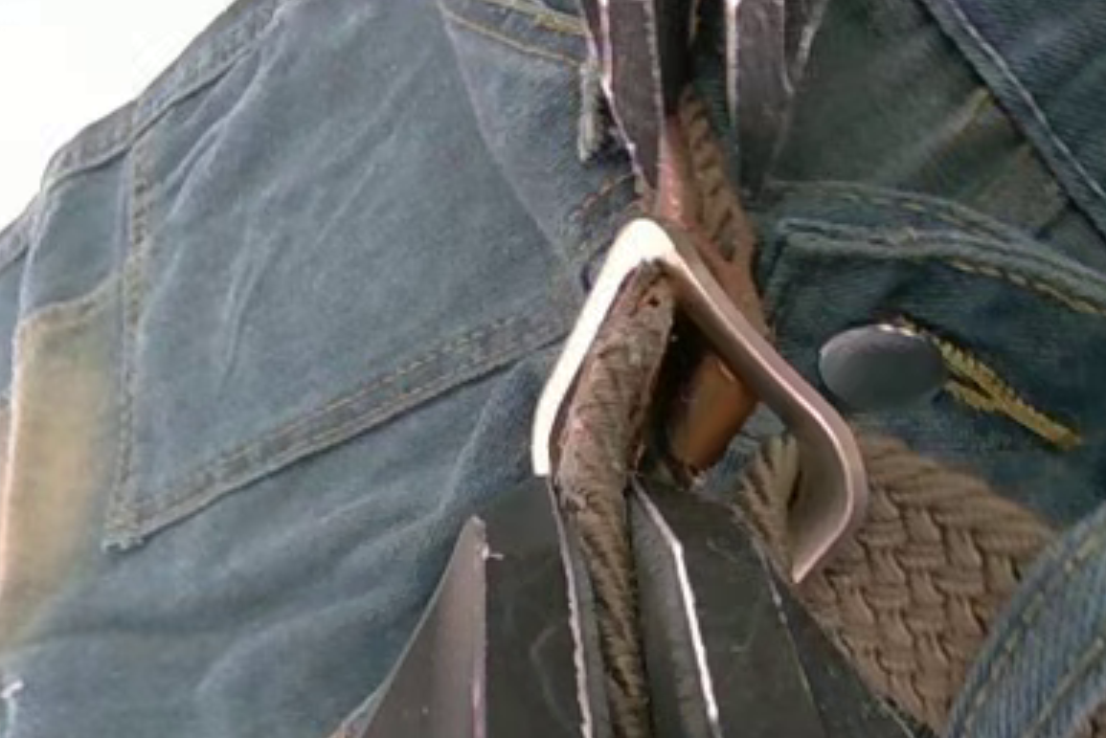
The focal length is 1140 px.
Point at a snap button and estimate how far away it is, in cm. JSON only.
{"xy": [874, 366], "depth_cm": 16.0}
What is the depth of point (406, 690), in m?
0.072
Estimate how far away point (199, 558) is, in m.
0.272
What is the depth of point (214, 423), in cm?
28.7
